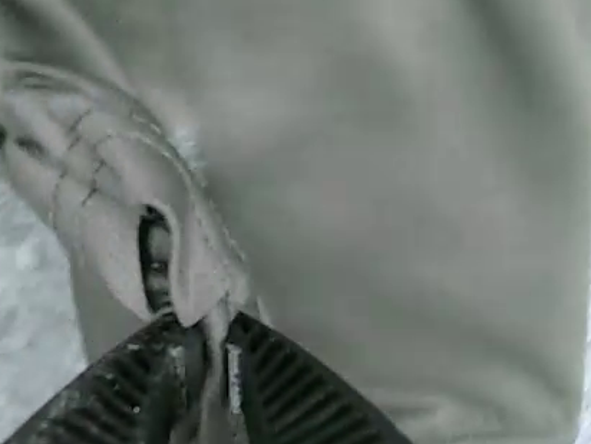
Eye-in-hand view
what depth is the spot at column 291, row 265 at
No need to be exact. Roughly 6 in.
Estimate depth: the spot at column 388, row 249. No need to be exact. Roughly 7 in.
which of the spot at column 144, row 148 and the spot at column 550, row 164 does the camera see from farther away The spot at column 550, row 164.
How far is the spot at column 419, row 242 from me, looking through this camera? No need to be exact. Roughly 7 in.
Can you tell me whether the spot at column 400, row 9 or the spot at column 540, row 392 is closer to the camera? The spot at column 400, row 9.
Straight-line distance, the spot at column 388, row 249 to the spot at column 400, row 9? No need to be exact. Roughly 2 in.
